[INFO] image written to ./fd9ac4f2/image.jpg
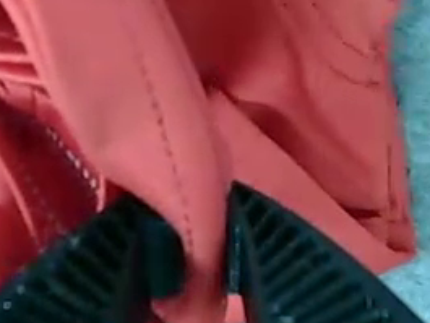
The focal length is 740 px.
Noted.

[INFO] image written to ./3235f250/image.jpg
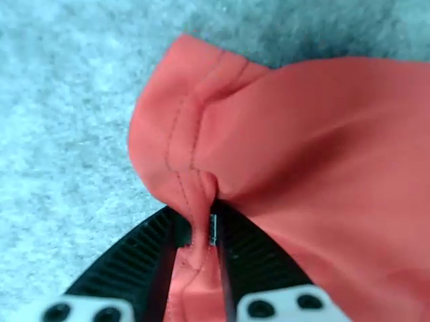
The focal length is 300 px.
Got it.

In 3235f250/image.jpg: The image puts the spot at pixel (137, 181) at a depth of 0.109 m.
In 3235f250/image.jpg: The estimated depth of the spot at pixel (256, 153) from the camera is 0.099 m.
